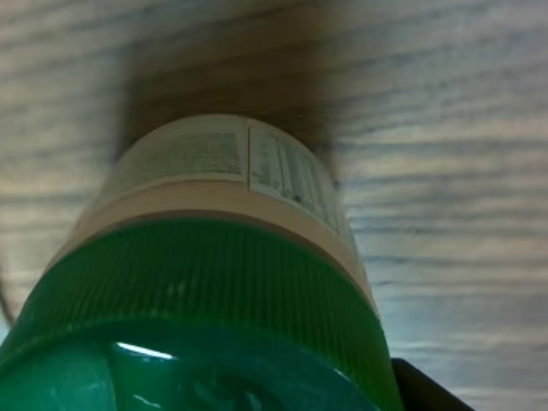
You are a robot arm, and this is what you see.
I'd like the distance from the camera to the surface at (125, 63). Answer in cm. 12.8 centimetres
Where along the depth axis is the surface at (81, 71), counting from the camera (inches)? 5.1 inches
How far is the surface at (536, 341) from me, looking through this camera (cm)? 16.4 centimetres
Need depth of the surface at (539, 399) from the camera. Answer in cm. 17.4 centimetres
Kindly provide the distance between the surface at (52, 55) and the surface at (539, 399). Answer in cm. 18.2 centimetres
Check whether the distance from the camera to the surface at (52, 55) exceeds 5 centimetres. Yes
